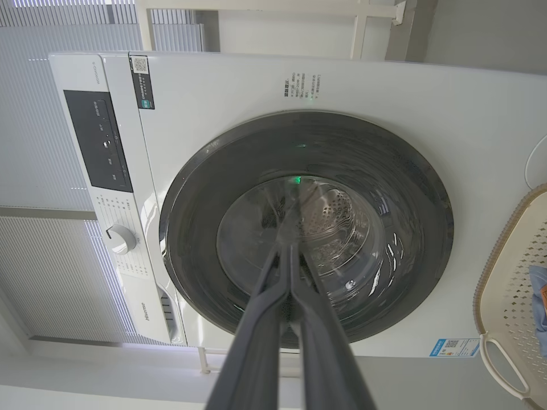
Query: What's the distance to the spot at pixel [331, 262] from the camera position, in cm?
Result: About 50.8 cm
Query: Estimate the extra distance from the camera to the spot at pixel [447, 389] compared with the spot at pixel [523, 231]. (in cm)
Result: About 33.7 cm
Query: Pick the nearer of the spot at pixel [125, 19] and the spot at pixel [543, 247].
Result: The spot at pixel [543, 247]
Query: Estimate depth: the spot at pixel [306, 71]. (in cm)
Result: About 33.0 cm
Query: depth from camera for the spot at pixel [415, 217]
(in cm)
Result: About 38.8 cm
